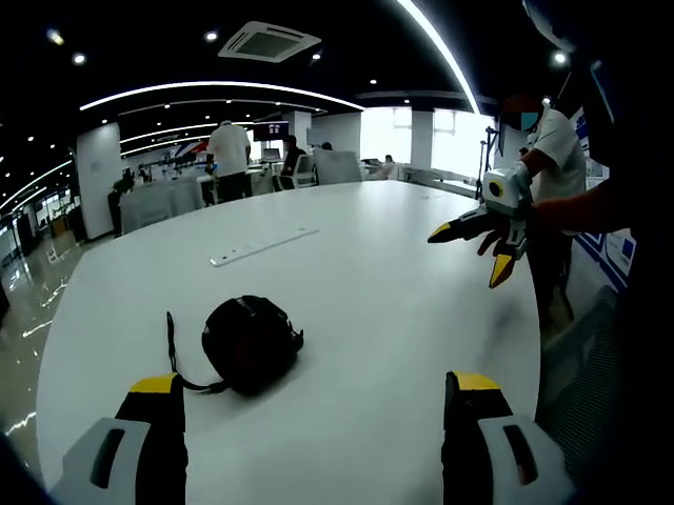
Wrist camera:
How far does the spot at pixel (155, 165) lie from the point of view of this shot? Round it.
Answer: The spot at pixel (155, 165) sits 13 ft from the camera.
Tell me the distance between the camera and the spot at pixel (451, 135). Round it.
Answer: The camera is separated from the spot at pixel (451, 135) by 14 ft.
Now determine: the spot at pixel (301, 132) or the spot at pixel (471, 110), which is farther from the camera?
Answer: Looking at the spot at pixel (301, 132) and the spot at pixel (471, 110), the one further back is the spot at pixel (301, 132).
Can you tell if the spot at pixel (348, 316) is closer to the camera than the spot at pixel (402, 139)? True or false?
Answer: true
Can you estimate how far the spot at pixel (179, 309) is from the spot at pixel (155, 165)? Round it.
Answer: Measured point to point, the spot at pixel (155, 165) and the spot at pixel (179, 309) are 20 ft apart.
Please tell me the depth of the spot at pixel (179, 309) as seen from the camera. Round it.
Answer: The spot at pixel (179, 309) is at a depth of 1 ft.
